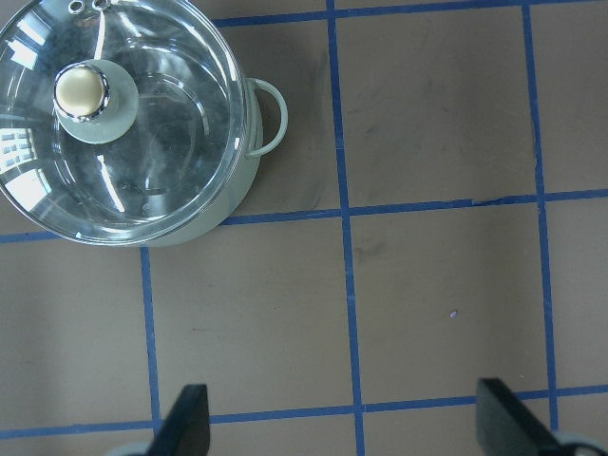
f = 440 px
Query: Is the lid at (115, 132) to your left, gripper-wise?
Result: yes
Query: How far to go forward till I'm level with the lid at (115, 132)?
Result: The fingertips would come level with the lid at (115, 132) after a forward move of 20.6 centimetres.
Query: The lid at (115, 132): how far above or below the gripper axis, as the wrist camera sees it?
Result: Seen from the wrist camera, the lid at (115, 132) sits off the gripper axis vertically, at 11.7 centimetres up.
